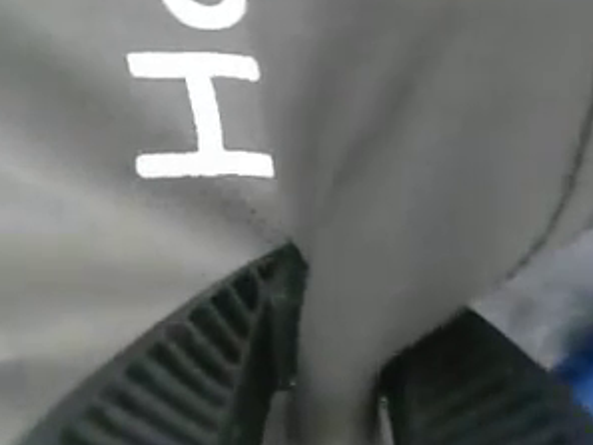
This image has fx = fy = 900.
Q: At what distance from the camera does the spot at pixel (406, 252) appear?
A: about 0.131 metres
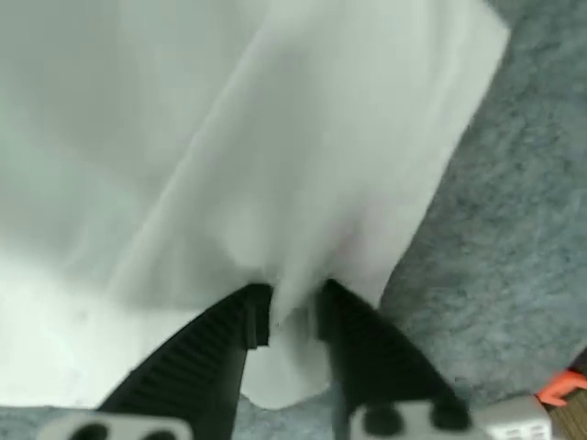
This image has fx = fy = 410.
Q: At what distance from the camera does the spot at pixel (278, 226) appear?
A: about 0.143 metres
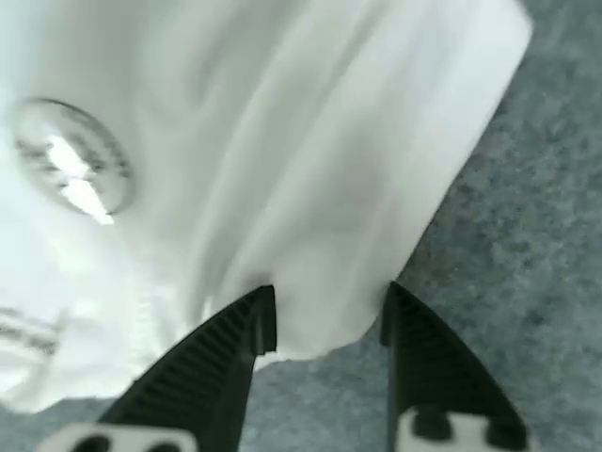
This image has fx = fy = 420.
Q: At what distance from the camera does the spot at pixel (342, 316) appear?
A: about 0.159 metres
